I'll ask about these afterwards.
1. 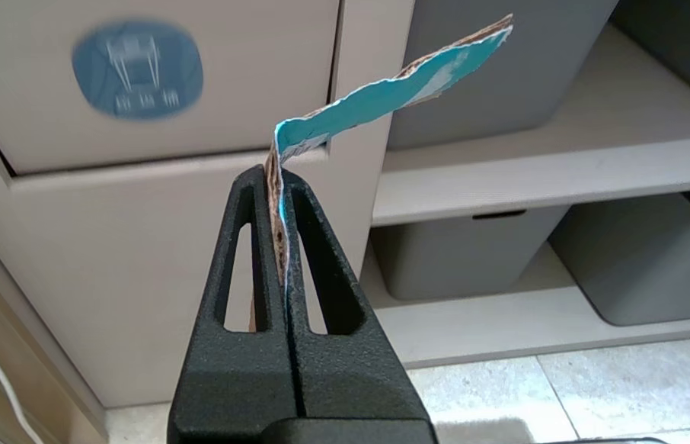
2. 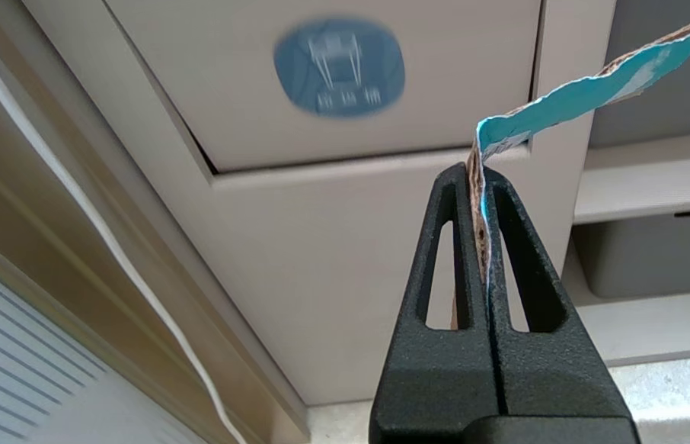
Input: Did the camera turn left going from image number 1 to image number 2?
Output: Yes.
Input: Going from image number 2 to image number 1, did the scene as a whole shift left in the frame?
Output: Yes.
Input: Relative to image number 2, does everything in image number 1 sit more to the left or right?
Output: Left.
